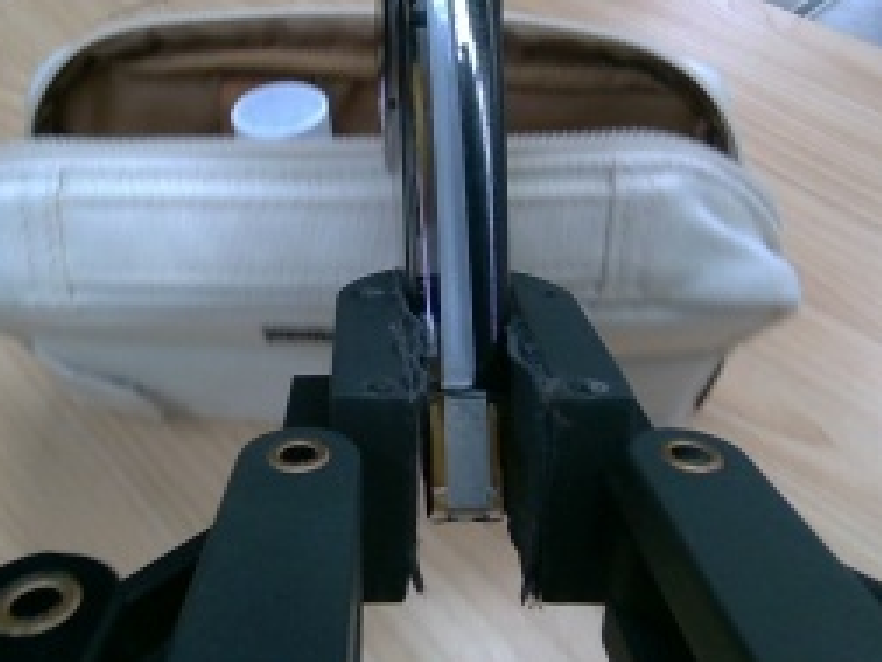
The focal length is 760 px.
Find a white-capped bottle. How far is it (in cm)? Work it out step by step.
Position in the image: (281, 113)
Endpoints: (232, 110), (327, 110)
Span in pixels = 327 - 232 = 95 px
Physical span ≈ 2.5 cm
Distance = focal length * physical span / span in pixels = 760 * 2.5 / 95 = 20.0 cm
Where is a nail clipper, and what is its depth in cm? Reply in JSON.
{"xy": [442, 134], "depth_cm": 9.5}
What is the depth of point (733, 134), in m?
0.20
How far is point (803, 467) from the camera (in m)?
0.23
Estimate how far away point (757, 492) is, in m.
0.07
